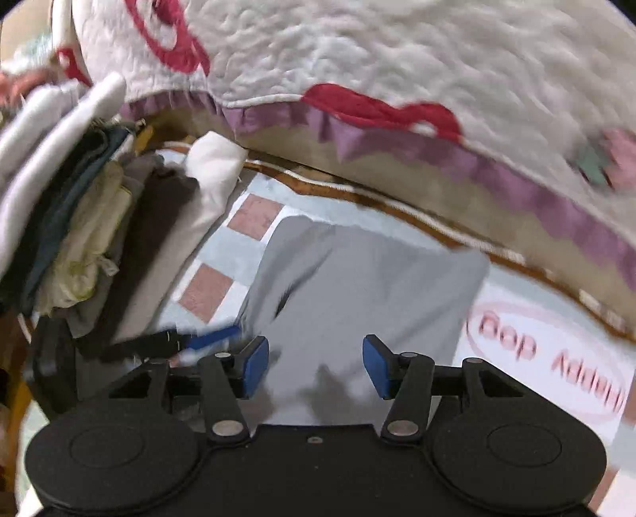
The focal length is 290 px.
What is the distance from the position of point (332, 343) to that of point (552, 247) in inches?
10.68

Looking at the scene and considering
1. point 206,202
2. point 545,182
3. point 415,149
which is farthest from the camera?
point 206,202

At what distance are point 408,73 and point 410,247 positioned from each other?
0.689 feet

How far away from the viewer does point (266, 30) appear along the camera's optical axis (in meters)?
0.21

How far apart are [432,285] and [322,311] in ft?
0.43

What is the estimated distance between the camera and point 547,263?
26.7 centimetres

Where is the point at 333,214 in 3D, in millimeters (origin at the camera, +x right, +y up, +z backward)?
(25, 81, -391)

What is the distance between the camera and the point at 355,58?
7.24 inches

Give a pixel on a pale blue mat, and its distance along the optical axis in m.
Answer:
[223, 251], 0.413 m

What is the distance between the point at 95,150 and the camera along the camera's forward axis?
0.23m

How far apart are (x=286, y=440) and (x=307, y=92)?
29.9 cm

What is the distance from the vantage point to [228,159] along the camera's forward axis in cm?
39.7

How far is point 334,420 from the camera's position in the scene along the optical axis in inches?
11.34

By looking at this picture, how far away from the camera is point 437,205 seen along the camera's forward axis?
32.2 centimetres

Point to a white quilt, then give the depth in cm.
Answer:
[398, 52], 16.7 cm

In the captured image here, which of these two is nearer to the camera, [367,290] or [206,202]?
[367,290]

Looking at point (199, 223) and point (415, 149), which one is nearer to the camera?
point (415, 149)

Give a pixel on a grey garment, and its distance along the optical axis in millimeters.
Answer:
[358, 286], 345 millimeters

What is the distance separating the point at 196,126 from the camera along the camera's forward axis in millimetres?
469

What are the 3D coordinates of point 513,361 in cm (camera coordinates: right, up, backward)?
(22.3, -9.6, -26.8)
